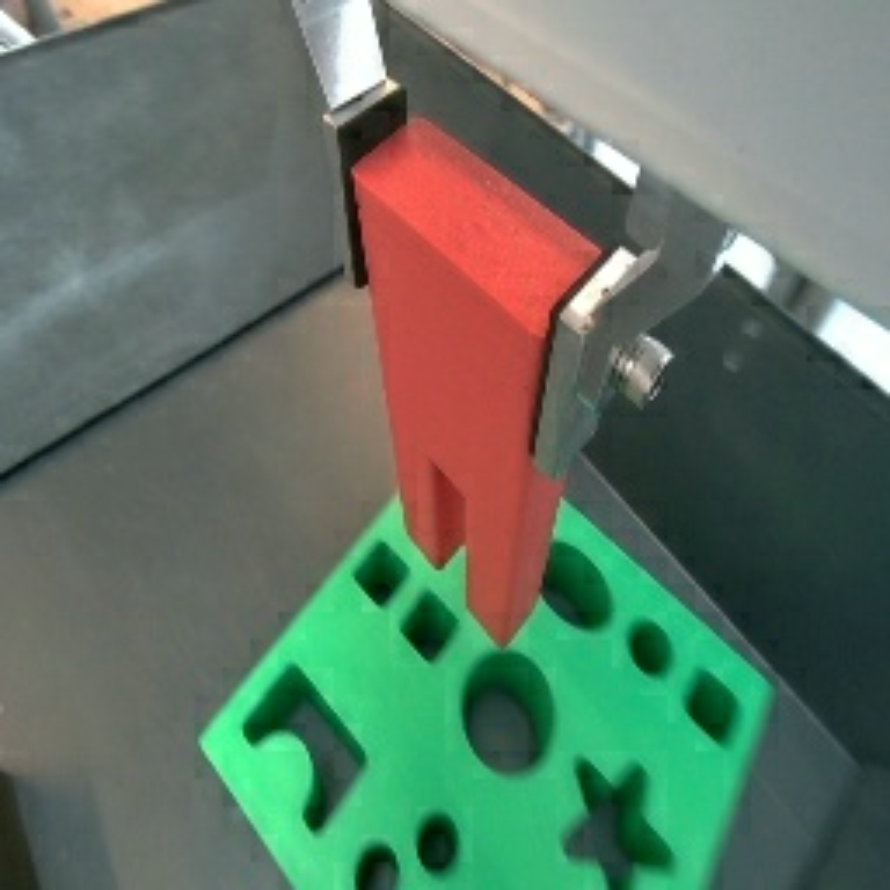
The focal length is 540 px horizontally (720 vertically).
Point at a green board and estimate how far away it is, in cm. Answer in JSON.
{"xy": [613, 742], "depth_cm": 29.4}
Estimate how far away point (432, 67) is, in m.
0.455
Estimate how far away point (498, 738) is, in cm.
33.7
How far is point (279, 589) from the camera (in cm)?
37.9
